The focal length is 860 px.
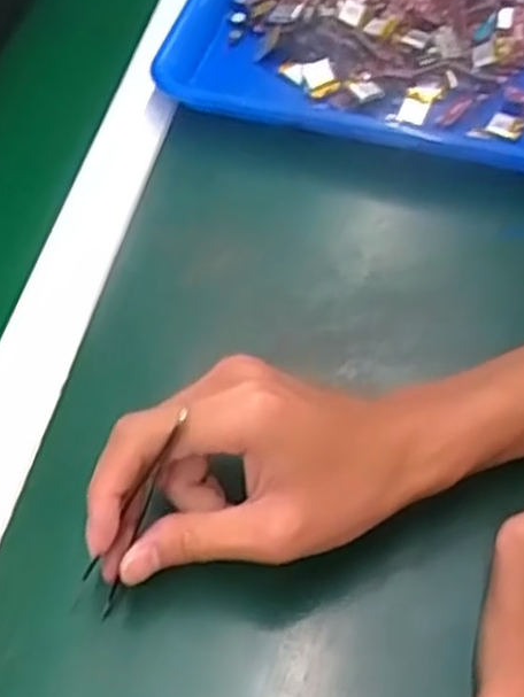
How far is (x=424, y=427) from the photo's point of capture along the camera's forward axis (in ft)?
1.198

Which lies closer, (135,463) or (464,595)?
(135,463)

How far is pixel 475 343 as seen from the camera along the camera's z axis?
0.459 meters

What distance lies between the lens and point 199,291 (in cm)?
45.8

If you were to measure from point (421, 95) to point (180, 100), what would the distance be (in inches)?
6.07

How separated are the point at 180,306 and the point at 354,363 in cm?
9.5

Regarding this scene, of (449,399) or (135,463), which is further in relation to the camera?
(449,399)

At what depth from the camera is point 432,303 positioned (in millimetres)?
472

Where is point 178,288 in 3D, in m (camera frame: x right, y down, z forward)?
(-0.044, -0.031, 0.454)

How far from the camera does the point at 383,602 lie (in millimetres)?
378

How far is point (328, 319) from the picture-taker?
46.4cm

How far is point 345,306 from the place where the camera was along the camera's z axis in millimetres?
470

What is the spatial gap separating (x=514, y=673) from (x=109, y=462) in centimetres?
17.3

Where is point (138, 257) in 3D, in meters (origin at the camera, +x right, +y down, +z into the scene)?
(-0.064, -0.047, 0.454)

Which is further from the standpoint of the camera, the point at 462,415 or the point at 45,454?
the point at 45,454

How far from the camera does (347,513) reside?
345 mm

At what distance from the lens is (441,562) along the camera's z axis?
0.391 meters

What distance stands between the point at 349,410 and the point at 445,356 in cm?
11.9

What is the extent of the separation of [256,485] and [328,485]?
0.094ft

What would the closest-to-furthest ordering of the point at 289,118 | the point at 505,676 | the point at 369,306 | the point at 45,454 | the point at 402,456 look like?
the point at 505,676 → the point at 402,456 → the point at 45,454 → the point at 369,306 → the point at 289,118

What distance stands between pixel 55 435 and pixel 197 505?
0.311 feet

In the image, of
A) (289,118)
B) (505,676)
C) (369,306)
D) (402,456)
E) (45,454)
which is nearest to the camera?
(505,676)

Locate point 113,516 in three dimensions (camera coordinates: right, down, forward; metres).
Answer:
(-0.057, 0.064, 0.332)
